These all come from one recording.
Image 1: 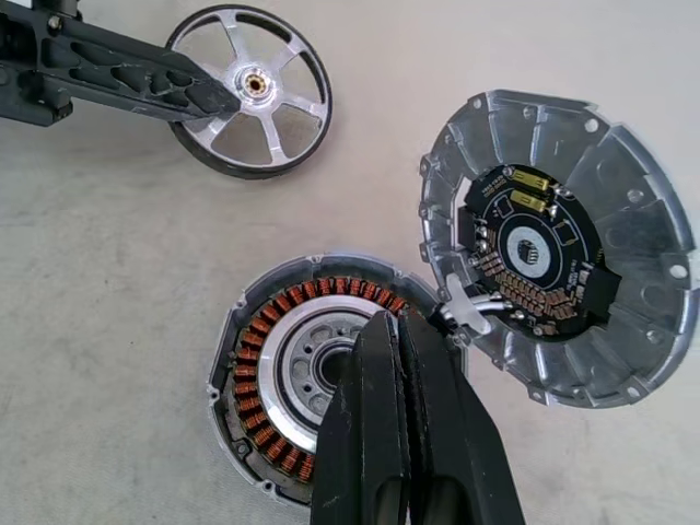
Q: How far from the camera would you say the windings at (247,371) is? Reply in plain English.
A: 5.5 in or so.
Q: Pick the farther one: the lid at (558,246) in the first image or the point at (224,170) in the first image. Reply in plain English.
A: The point at (224,170) in the first image is the more distant one.
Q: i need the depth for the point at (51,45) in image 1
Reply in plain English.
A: 5.9 in or so.
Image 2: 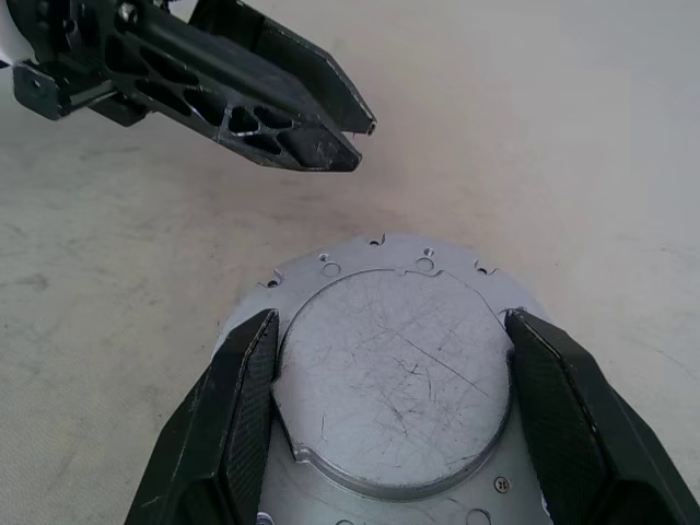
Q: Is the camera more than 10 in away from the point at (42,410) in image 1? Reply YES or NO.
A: NO.
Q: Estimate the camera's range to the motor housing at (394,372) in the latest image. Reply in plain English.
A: Looks like 3.7 in.
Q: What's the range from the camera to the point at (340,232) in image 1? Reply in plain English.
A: Estimated at 7.4 in.
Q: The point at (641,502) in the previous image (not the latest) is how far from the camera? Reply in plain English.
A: I'd estimate 5.8 in.
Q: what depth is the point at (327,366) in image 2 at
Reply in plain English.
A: The point at (327,366) in image 2 sits about 3.8 in away.
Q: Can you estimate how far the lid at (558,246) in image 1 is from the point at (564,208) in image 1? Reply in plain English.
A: I'd say 0.4 in.
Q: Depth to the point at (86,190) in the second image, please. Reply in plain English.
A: 6.7 in or so.
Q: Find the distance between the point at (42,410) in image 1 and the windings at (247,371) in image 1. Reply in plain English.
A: They're about 2.7 in apart.
